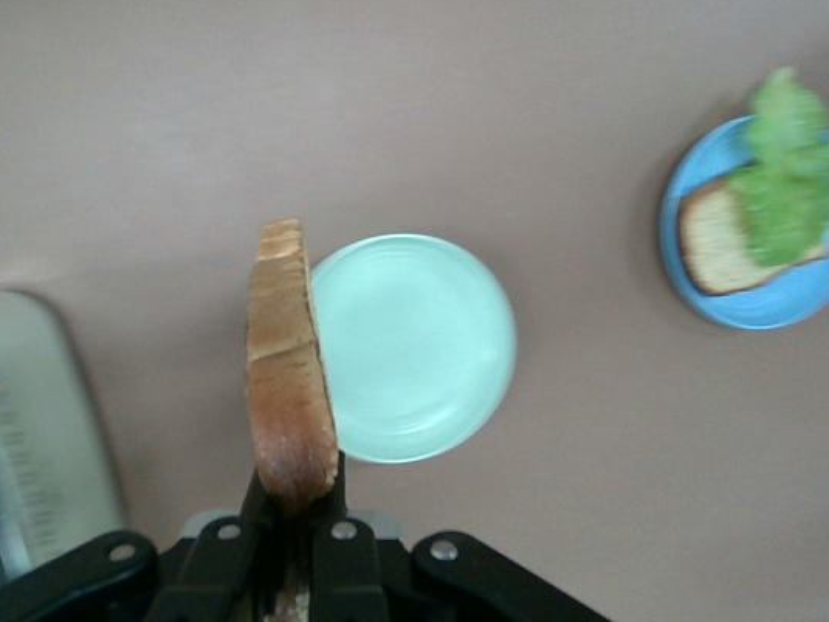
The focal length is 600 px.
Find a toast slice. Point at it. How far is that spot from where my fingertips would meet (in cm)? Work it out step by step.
Where the fingertips would meet: at (300, 483), depth ≈ 16.4 cm
Toast slice: at (293, 435), depth ≈ 13.1 cm
Forward = object depth - fingertip depth = 13.1 - 16.4 = -3.3 cm
Right of the fingertips ≈ 0.1 cm
Down from the fingertips ≈ -2.3 cm
Total distance = √(forward² + right² + down²) = √((-3.3)² + 0.1² + (-2.3)²) = 4.0 cm
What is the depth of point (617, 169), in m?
0.542
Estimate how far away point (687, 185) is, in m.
0.544
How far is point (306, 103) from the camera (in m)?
0.505
